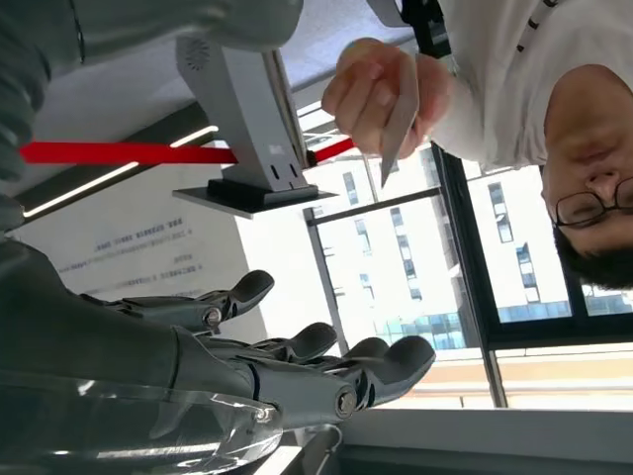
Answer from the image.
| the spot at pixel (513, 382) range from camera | 3.82 metres |
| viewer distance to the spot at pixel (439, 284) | 3.86 metres |
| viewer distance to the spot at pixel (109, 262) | 4.00 metres |
